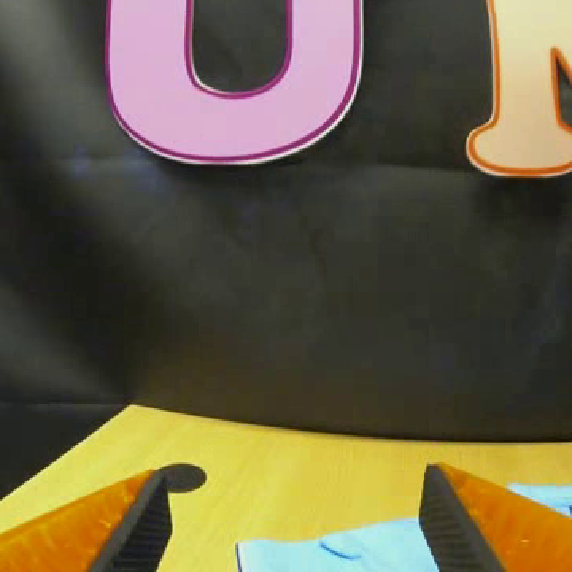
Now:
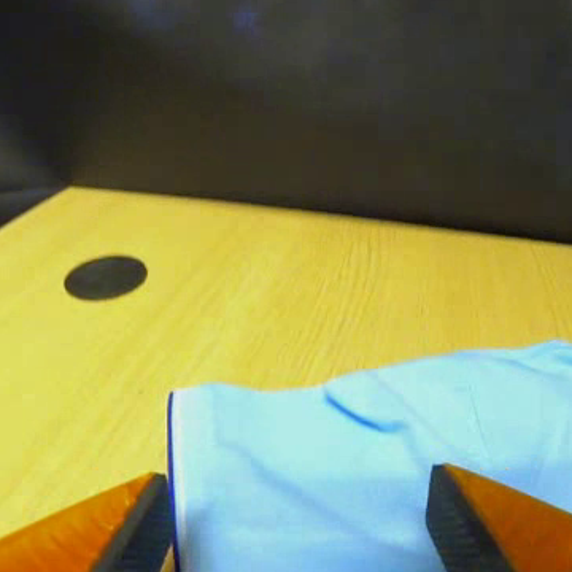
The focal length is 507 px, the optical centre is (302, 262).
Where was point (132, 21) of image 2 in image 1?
[186, 302]
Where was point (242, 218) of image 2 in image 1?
[264, 434]
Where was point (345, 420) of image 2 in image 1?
[332, 555]
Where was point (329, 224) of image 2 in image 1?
[323, 438]
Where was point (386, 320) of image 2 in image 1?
[358, 503]
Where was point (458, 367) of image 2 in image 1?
[398, 529]
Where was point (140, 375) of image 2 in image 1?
[211, 541]
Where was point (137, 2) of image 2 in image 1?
[189, 289]
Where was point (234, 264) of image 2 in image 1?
[262, 469]
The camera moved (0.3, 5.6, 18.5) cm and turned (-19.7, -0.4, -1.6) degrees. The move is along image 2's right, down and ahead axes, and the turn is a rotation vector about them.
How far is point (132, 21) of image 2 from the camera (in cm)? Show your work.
In image 1: (186, 302)
Lens distortion: too large to triangulate
Depth by eye ~ 28.8 cm
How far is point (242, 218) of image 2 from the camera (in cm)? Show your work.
In image 1: (264, 434)
Lens distortion: too large to triangulate
Depth by eye ~ 34.8 cm
